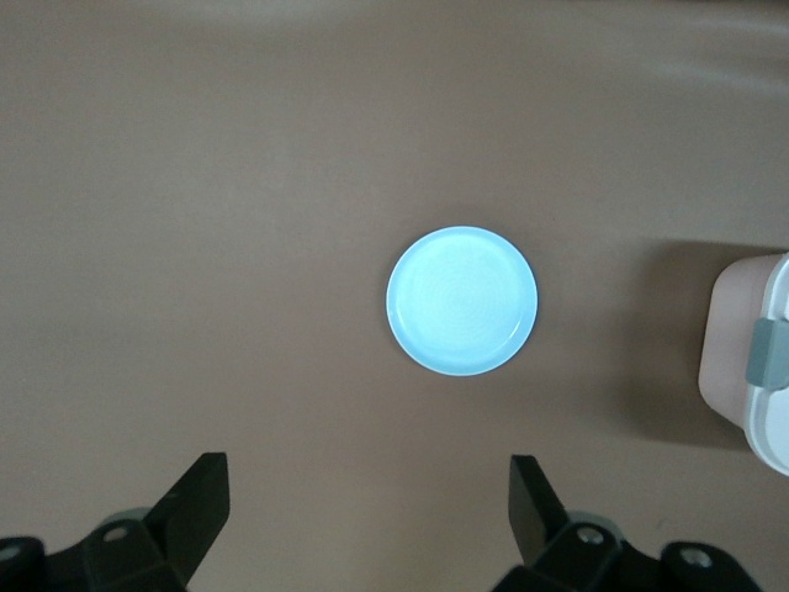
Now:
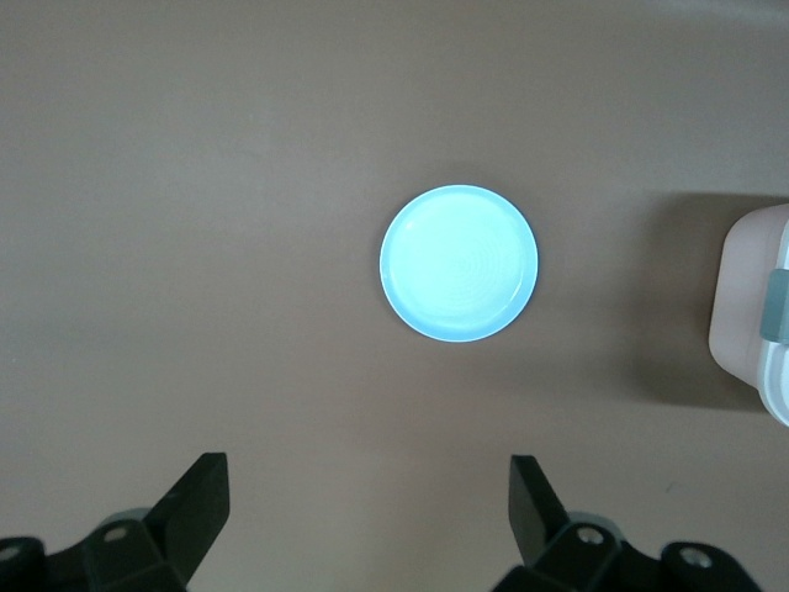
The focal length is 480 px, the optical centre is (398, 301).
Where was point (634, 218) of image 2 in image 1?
[628, 263]
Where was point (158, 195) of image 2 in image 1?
[176, 225]
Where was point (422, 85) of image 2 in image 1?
[432, 132]
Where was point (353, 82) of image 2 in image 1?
[367, 126]
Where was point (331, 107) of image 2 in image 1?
[345, 149]
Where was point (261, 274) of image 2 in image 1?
[272, 303]
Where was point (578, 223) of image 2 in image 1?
[576, 266]
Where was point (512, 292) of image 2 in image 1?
[512, 329]
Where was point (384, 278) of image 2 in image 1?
[390, 311]
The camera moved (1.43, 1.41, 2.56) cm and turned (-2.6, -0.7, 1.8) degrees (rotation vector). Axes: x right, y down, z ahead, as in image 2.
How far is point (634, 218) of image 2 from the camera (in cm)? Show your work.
In image 1: (628, 263)
Lens distortion: small
Corrected for the turn = (628, 263) rotated by (2.6, 0.7, -1.8) degrees = (635, 233)
Parallax in y = 233 - 218 = 15 px
Pixels from centre = 233 - 301 = -68 px
Depth = (focal length * move down - pixels from centre * move ahead) / parallax = (480 * 1.41 - (-68) * 2.56) / 15 = (676.8 - (-174.08)) / 15 = 850.88 / 15 = 56.7 cm
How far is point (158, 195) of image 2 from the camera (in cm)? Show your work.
In image 1: (176, 225)
Lens distortion: small
Corrected for the turn = (176, 225) rotated by (2.6, 0.7, -1.8) degrees = (179, 210)
Parallax in x = 179 - 158 = 21 px
Pixels from centre = 179 - 398 = -219 px
Depth = (focal length * move right - pixels from centre * move ahead) / parallax = (480 * 1.43 - (-219) * 2.56) / 21 = (686.4 - (-560.64)) / 21 = 1247.04 / 21 = 59.4 cm
